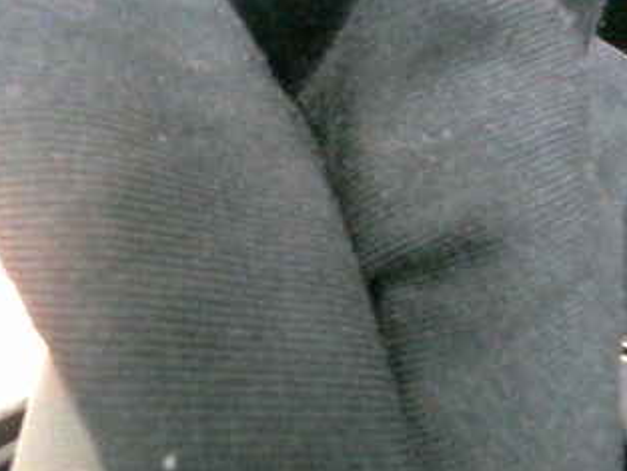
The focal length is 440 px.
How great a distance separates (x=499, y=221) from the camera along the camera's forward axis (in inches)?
2.22

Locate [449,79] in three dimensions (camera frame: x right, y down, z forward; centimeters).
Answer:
(1.8, -2.1, 5.9)

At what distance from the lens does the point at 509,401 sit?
0.056 m

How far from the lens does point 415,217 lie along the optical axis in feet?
0.189

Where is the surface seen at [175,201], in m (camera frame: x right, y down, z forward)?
(-0.016, -0.004, 0.050)

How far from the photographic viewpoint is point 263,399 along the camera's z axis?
0.049 metres

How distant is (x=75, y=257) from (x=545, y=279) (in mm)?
56

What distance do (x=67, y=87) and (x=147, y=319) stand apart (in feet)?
0.090

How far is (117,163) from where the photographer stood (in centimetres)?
4.7

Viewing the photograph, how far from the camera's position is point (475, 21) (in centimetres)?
5.7

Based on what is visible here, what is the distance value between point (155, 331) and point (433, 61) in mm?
49

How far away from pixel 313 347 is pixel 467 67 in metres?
0.042

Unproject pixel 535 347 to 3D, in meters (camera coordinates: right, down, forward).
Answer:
(0.028, 0.014, 0.056)

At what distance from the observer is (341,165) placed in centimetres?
6.3

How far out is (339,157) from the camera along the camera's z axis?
6.3 cm

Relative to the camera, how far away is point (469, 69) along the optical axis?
5.8 centimetres
